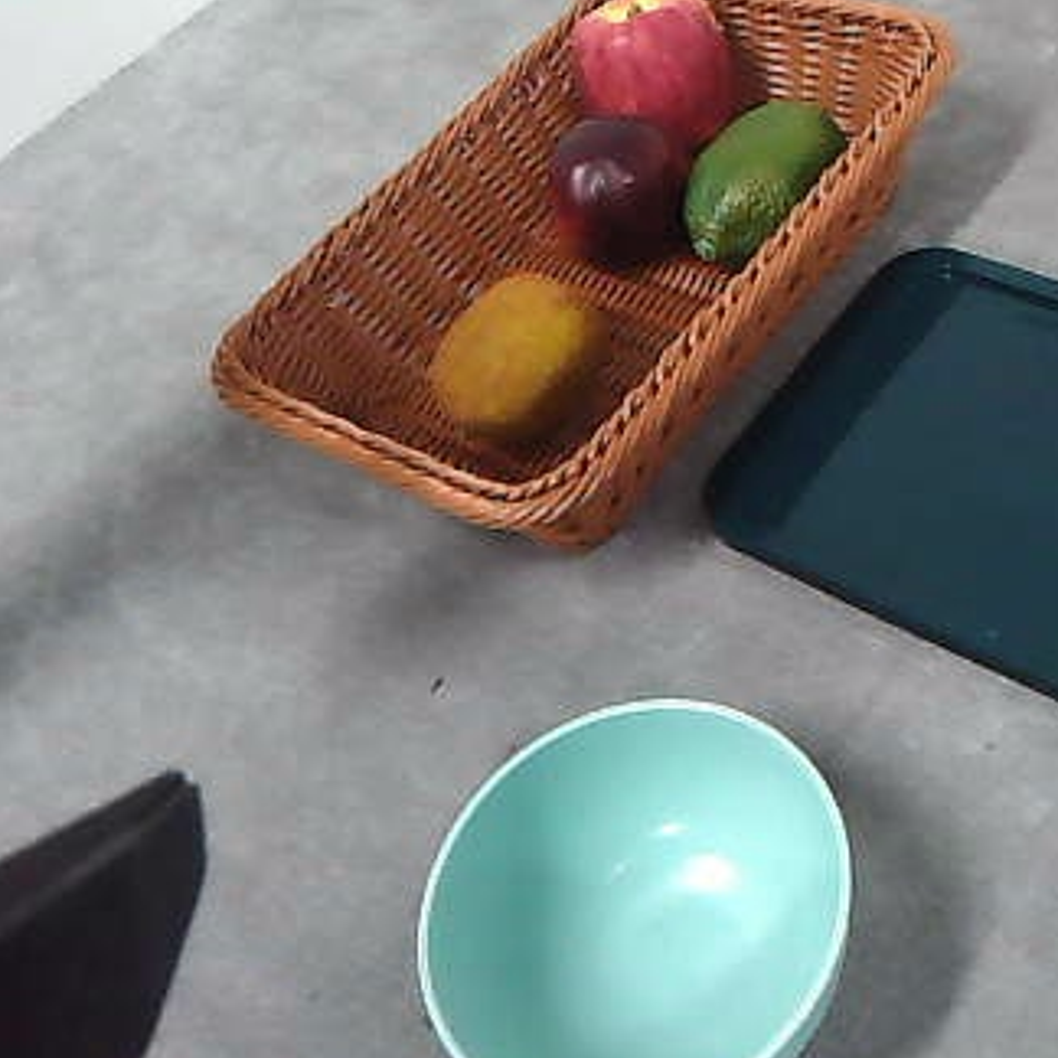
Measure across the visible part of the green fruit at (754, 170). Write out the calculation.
Real size ≈ 7.3 cm
Edges: (692, 245), (810, 106)
Size in the image = sqrt((810 - 692)^2 + (245 - 106)^2) = 182 px
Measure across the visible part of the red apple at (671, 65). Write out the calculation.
Real size ≈ 6.5 cm
Edges: (584, 88), (729, 51)
Size in the image = sqrt((729 - 584)^2 + (88 - 51)^2) = 150 px
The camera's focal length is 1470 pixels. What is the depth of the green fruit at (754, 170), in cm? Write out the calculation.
Distance = focal length * real size / size in the image = 1470 * 7.3 / 182 = 59.0 cm
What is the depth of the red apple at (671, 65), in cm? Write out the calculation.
Distance = focal length * real size / size in the image = 1470 * 6.5 / 150 = 63.7 cm
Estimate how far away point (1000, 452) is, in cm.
52.6
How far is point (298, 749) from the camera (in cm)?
51.5
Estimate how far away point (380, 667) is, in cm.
53.1
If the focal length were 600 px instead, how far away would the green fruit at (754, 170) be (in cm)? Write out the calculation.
Distance = focal length * real size / size in the image = 600 * 7.3 / 182 = 24.1 cm
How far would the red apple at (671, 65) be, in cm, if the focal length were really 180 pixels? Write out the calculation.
Distance = focal length * real size / size in the image = 180 * 6.5 / 150 = 7.8 cm
